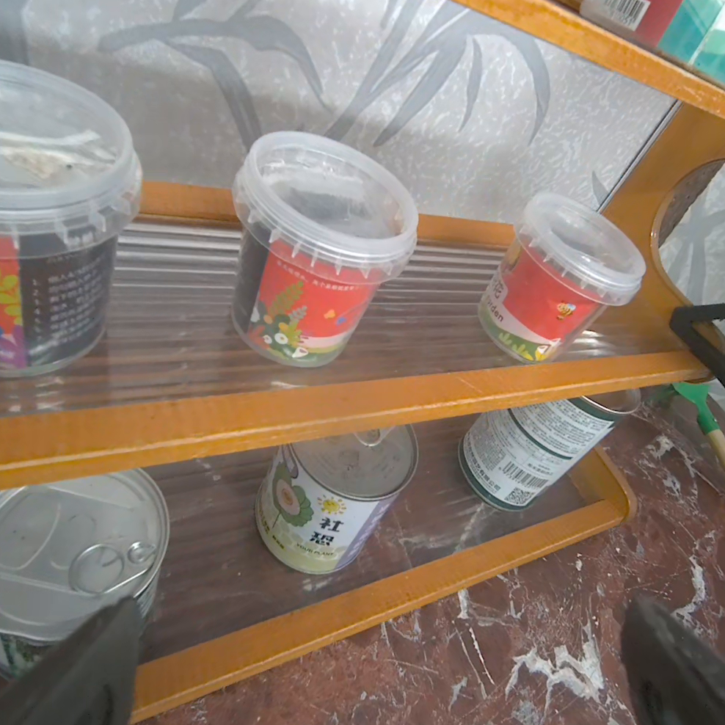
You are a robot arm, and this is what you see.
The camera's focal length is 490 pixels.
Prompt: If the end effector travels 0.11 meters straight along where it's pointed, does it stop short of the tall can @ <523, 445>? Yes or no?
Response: Yes

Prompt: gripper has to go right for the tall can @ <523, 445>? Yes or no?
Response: Yes

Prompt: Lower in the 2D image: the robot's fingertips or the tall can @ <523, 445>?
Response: The robot's fingertips

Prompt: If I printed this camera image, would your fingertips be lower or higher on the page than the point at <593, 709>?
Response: Higher

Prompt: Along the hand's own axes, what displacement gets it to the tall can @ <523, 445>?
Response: 0.106 meters to the right / 0.130 meters down / 0.226 meters forward

